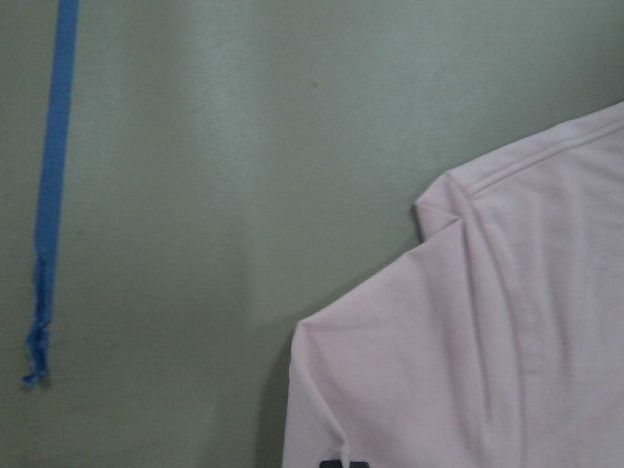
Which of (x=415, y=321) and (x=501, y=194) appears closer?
(x=415, y=321)

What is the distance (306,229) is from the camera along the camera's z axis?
23.0cm

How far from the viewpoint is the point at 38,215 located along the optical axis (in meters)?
0.212

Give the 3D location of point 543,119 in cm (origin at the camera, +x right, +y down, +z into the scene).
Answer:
(13.1, -6.5, 26.6)

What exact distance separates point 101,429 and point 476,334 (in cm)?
17.5

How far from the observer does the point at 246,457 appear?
202 mm

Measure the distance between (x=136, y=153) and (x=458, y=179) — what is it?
6.45 inches

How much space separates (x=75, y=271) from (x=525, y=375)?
0.217 m

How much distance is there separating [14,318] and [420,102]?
0.222m

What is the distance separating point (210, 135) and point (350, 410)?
0.481 feet

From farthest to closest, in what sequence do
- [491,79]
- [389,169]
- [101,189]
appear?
[491,79]
[389,169]
[101,189]

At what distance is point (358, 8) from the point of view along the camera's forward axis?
0.867ft

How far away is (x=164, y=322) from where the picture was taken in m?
0.209

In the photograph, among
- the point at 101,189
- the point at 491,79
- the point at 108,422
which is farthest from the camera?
the point at 491,79

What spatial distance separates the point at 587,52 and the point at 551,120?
56 millimetres

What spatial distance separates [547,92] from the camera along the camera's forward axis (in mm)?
271

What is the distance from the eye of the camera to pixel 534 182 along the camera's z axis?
25.5 centimetres

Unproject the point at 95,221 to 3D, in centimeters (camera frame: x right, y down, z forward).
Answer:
(-9.9, -0.6, 21.5)

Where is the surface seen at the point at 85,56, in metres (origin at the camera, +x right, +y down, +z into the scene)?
(-0.112, -0.088, 0.233)

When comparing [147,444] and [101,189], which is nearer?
[147,444]

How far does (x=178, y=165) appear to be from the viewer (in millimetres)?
227

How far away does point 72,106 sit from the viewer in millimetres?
226

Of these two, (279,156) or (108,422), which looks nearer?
(108,422)
